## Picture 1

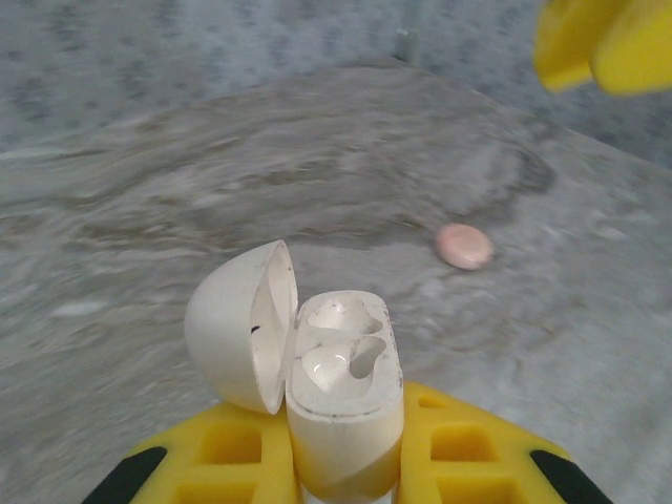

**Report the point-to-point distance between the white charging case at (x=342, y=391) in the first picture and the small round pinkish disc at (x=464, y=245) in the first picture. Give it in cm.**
31.6

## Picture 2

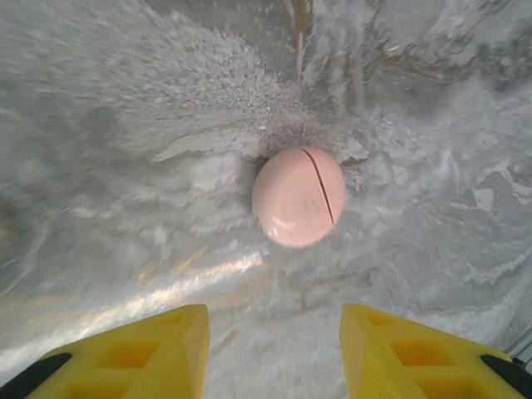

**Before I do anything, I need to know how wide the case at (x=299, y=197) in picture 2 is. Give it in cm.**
4.8

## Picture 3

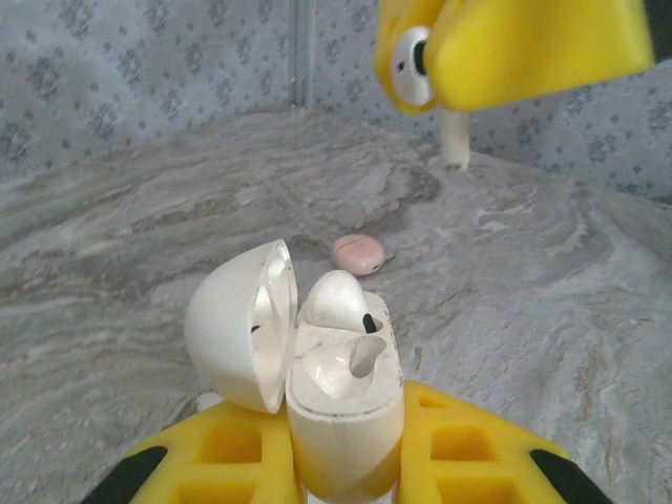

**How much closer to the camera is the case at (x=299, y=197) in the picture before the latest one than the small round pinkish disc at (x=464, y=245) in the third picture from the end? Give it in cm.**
21.6

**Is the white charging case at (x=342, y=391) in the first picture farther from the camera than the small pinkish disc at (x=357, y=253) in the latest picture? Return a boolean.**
false

